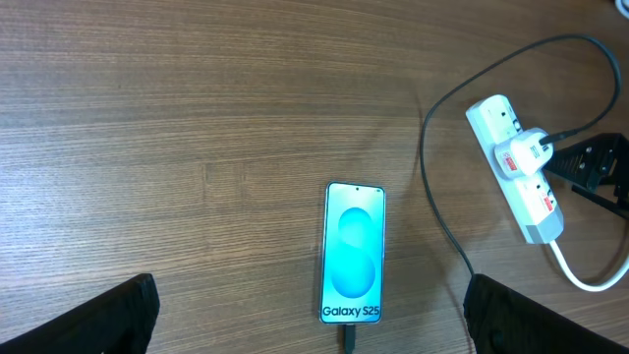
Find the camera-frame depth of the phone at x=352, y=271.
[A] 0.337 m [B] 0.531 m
[A]
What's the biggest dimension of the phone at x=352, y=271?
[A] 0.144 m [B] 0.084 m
[A]
